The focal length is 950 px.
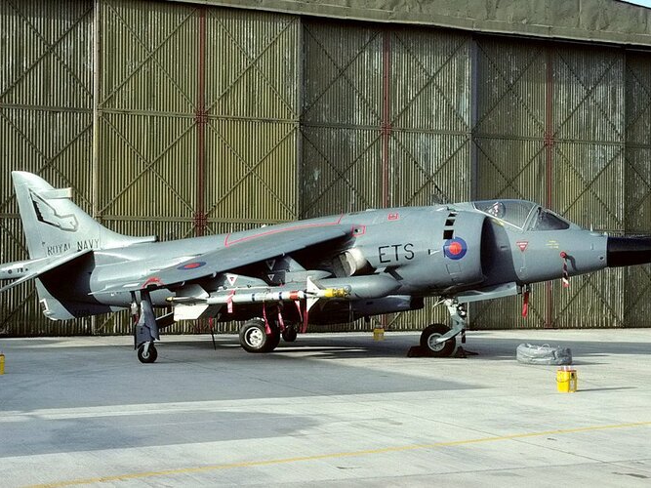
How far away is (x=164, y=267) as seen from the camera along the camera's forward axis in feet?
71.9

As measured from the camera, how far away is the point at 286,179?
105 feet

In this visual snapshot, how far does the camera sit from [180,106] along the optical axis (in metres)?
31.1

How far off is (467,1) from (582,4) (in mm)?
4762

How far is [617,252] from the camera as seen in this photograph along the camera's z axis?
19.1 metres

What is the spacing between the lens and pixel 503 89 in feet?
116

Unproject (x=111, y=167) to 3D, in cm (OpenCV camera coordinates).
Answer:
(-675, -242, 3021)

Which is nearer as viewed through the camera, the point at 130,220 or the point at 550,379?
the point at 550,379

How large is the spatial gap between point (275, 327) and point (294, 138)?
12095 millimetres

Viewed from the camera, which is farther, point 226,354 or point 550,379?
point 226,354

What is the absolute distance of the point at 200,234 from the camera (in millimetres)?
30891

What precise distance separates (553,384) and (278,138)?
60.8 feet

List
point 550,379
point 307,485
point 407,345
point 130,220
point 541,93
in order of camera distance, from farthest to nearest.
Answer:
point 541,93
point 130,220
point 407,345
point 550,379
point 307,485

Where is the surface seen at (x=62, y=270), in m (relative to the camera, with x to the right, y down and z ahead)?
(-6.23, 0.64, 22.70)

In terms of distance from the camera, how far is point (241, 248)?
67.7 ft

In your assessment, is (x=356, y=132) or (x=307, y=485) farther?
(x=356, y=132)

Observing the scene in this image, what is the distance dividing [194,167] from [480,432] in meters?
22.3

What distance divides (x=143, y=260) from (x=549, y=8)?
66.2ft

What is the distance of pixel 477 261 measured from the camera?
19.1m

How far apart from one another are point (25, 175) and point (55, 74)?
25.0ft

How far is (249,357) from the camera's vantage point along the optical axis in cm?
2051

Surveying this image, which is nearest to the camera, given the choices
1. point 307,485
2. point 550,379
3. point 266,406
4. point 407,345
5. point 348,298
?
point 307,485

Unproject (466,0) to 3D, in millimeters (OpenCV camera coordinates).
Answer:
(5055, -8759, 34306)
